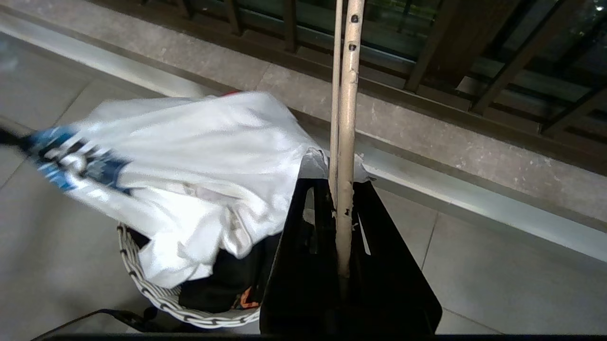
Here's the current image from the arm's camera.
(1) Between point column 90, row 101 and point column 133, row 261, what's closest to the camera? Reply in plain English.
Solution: Of point column 90, row 101 and point column 133, row 261, the lower depth value goes to point column 133, row 261.
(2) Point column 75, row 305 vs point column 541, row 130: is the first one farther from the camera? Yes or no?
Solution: yes
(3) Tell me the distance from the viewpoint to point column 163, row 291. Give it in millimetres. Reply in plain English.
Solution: The picture puts point column 163, row 291 at a depth of 482 mm.
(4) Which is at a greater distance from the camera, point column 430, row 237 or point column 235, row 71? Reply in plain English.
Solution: Seen from the camera, of point column 430, row 237 and point column 235, row 71 the further one is point column 430, row 237.
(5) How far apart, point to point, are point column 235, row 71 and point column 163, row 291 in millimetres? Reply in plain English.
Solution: Point column 235, row 71 and point column 163, row 291 are 470 mm apart.
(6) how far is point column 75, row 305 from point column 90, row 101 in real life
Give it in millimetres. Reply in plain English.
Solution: The distance of point column 90, row 101 from point column 75, row 305 is about 633 mm.
